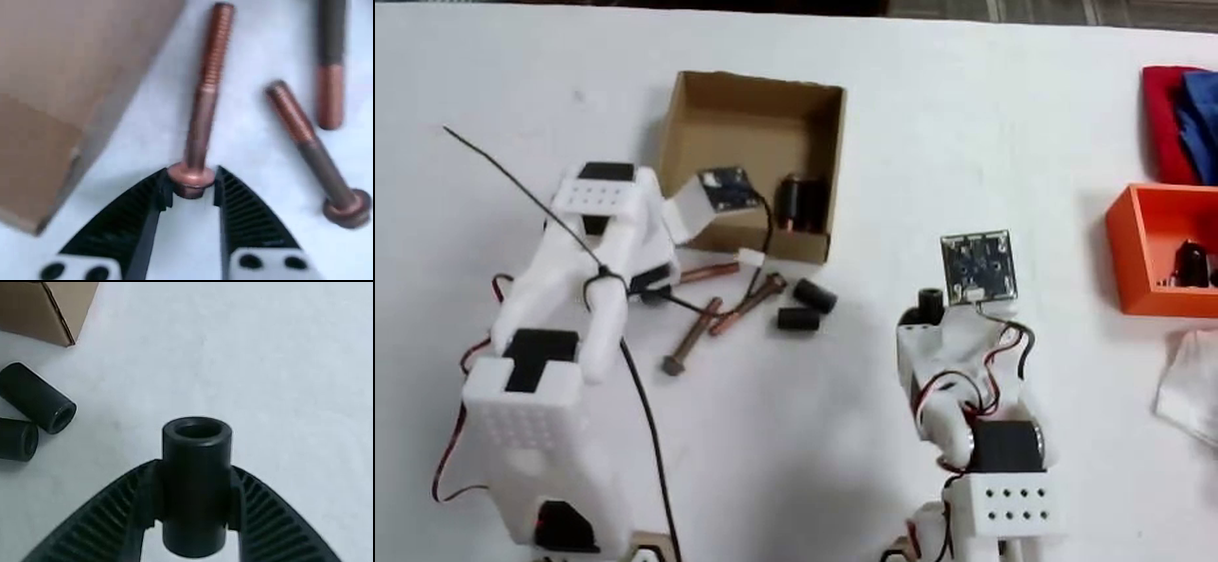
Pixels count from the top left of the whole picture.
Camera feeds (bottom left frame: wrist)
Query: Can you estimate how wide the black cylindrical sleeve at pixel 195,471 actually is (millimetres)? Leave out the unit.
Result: 19
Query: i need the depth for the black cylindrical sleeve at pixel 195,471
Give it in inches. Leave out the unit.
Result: 4.7
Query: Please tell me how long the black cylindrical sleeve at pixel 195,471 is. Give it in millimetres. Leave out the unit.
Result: 42
